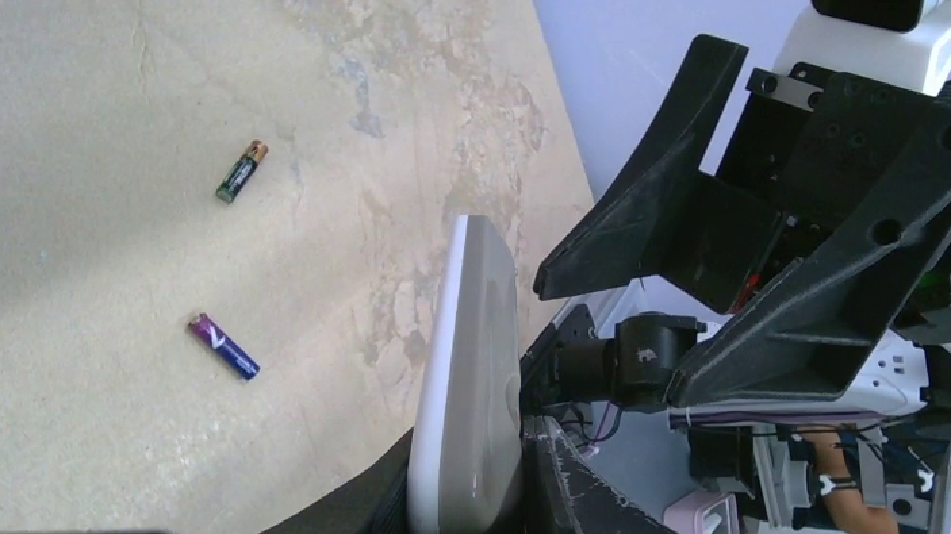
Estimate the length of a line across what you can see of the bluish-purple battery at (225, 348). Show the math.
Real span ≈ 4.3 cm
Edge pixels: (195, 319), (254, 376)
Span in the image = √((254 − 195)² + (376 − 319)²) = 82 px
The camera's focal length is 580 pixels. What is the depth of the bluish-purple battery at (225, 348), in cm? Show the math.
Distance from the camera = focal length × real span ÷ span in the image = 580 × 4.3 ÷ 82 = 30.4 cm
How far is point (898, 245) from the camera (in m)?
0.17
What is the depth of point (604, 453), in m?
0.70
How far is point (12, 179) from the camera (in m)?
0.24
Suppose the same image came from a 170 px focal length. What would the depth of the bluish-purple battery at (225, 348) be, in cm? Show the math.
Distance from the camera = focal length × real span ÷ span in the image = 170 × 4.3 ÷ 82 = 8.9 cm
